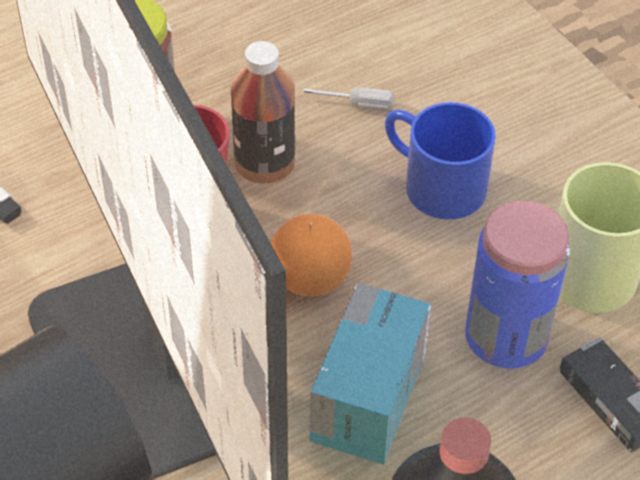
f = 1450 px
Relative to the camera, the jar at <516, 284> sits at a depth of 1.18 meters.
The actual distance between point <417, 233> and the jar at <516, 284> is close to 0.21 meters.
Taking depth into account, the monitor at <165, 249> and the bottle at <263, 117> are 0.37 meters apart.
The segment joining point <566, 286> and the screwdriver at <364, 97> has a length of 0.30 meters.
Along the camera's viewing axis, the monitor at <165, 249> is 1.00 meters out.
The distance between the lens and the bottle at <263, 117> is 1.34 meters.
